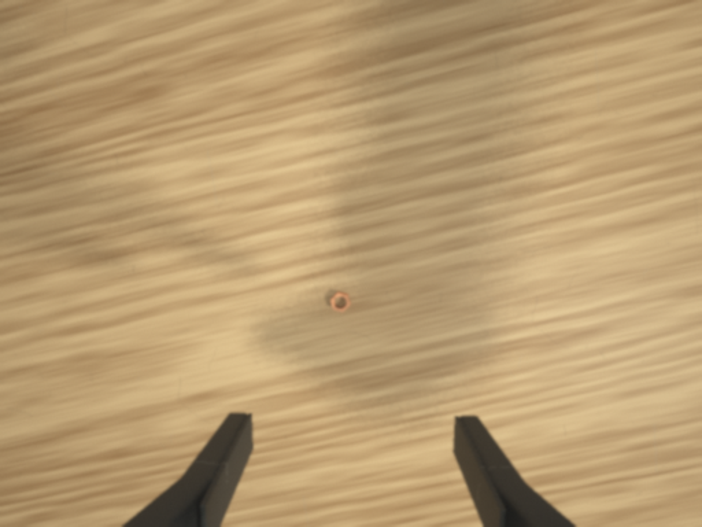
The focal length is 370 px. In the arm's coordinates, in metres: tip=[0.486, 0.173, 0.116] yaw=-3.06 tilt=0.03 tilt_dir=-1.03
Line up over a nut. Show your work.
Nut: pixel (337, 308)
Spot straight below the gripper: (356, 322)
Offset right in the picture ~ -0.010 m
Offset up in the picture ~ 0.010 m
Picture right, in the arm's axes = (cos(yaw), sin(yaw)) = (cos(-3.06), sin(-3.06)) = (-0.997, -0.082)
Picture up, in the arm's axes = (-sin(yaw), cos(yaw)) = (0.082, -0.997)
Move = offset right * picture right + offset up * picture up = -0.010 * (-0.997, -0.082) + 0.010 * (0.082, -0.997) = (0.011, -0.009) m
New position = tip + move = (0.486, 0.173) + (0.011, -0.009) = (0.497, 0.164) m
Length of the move = sqrt(0.011**2 + (-0.009)**2) = 0.014 m
Lined up before moving (within 0.02 m)? 0.014 < 0.02, so yes
